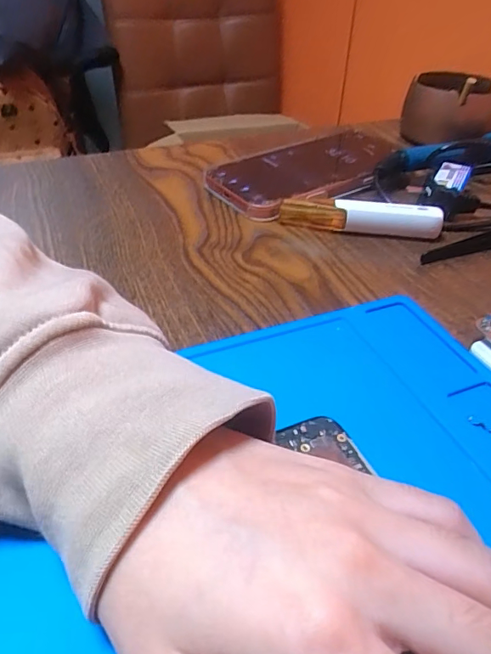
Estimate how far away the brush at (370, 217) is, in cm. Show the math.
Edge pixels: (279, 209), (444, 224)
Physical size across the line of sight ≈ 11.0 cm
Size in the image = √((444 - 279)² + (224 - 209)²) = 166 px
Focal length ≈ 490 px
Depth = focal length · physical size / size in the image = 490 · 11.0 / 166 = 32.5 cm
